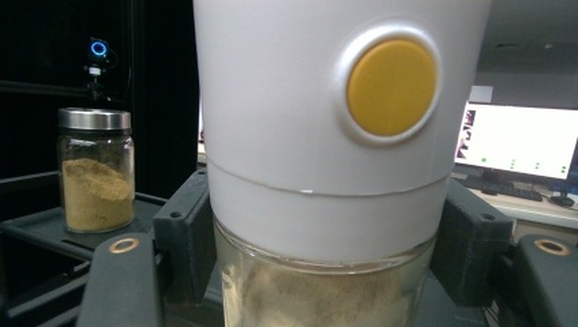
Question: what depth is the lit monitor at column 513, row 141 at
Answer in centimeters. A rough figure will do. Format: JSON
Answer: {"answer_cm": 171}

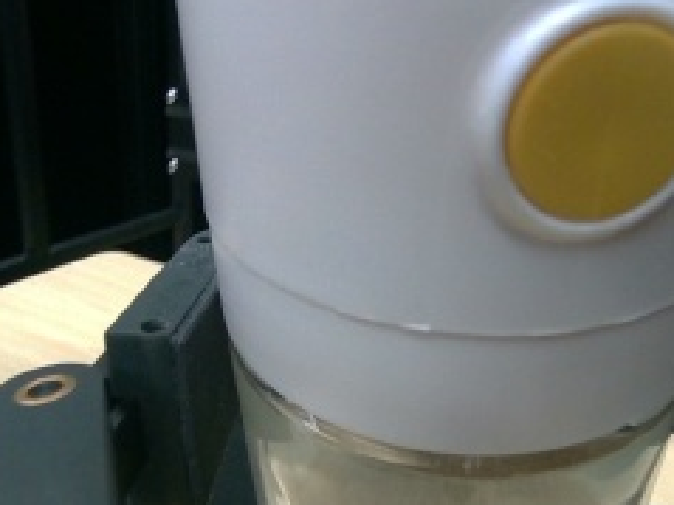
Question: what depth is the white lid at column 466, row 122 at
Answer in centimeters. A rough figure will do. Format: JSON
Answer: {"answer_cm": 5}

